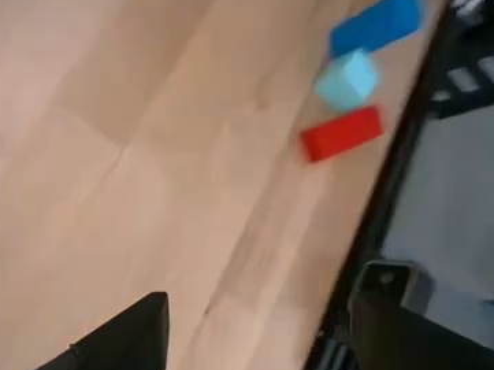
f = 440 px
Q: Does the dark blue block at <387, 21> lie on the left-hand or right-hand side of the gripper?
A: From what I can see, right.
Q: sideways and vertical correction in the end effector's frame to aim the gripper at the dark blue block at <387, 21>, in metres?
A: Move the gripper 0.115 m to the right and 0.092 m up.
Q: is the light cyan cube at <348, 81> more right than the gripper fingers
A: yes
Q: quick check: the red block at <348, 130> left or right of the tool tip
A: Right for the red block at <348, 130>.
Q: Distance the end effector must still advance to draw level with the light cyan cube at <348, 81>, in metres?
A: About 0.261 m, forward only.
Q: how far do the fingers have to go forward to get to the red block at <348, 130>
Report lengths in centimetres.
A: I'd say 26.1 cm.
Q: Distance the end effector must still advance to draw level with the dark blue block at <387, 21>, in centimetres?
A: The dark blue block at <387, 21>: 25.4 cm.
